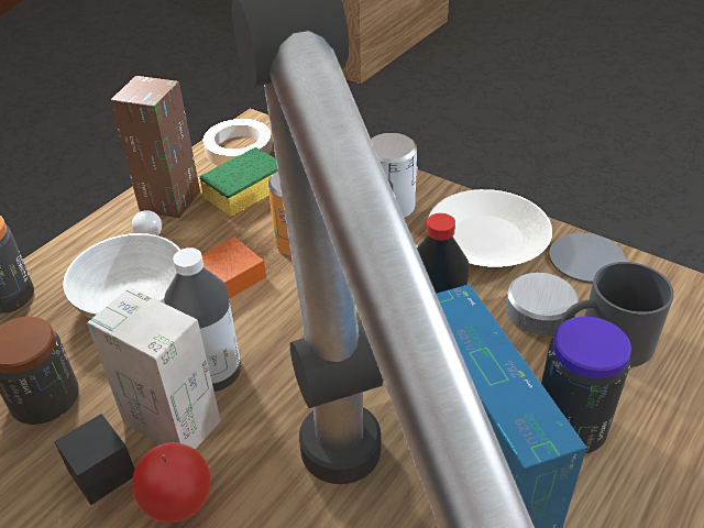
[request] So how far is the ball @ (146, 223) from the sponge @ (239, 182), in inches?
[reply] The actual distance between the ball @ (146, 223) and the sponge @ (239, 182) is close to 6.0in.
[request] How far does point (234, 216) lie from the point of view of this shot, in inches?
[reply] The camera's distance to point (234, 216) comes out to 45.3in.
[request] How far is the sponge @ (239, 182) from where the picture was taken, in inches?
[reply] From the lens, the sponge @ (239, 182) is about 45.1in away.
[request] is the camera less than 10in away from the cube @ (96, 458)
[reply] no
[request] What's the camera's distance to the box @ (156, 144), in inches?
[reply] Looking through the camera, the box @ (156, 144) is about 41.9in away.
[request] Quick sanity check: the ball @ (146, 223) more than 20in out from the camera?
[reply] yes
